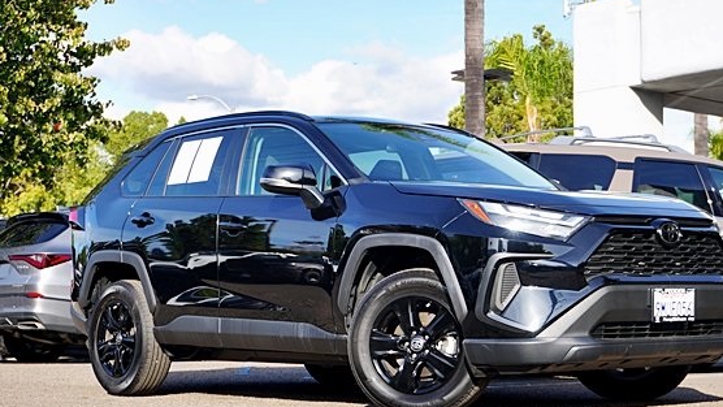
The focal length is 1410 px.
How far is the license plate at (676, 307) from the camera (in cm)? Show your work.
Opposite edges: (652, 305), (695, 305)
Real size ~ 20.5 cm
Size in the image = 695 - 652 = 43 px
Distance = focal length * real size / size in the image = 1410 * 20.5 / 43 = 672.2 cm
